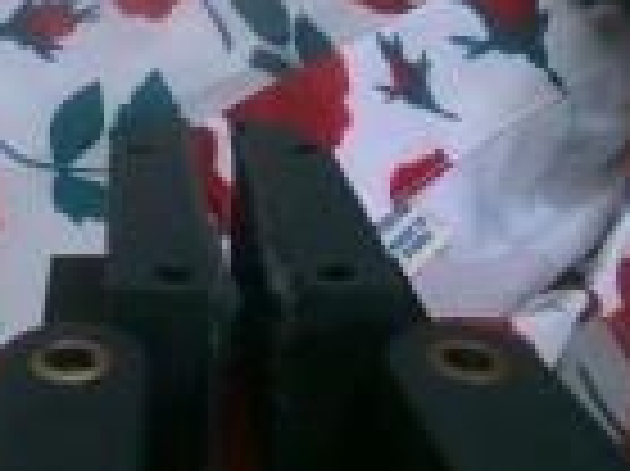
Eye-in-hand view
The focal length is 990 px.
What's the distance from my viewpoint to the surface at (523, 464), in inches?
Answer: 2.6 in.
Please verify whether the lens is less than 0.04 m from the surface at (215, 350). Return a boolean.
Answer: False
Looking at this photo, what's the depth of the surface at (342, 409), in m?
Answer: 0.081 m.
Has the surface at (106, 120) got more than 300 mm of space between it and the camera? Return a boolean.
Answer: False
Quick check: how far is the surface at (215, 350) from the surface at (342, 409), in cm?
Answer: 1.1 cm.
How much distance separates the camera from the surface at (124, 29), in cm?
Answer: 17.8 cm.
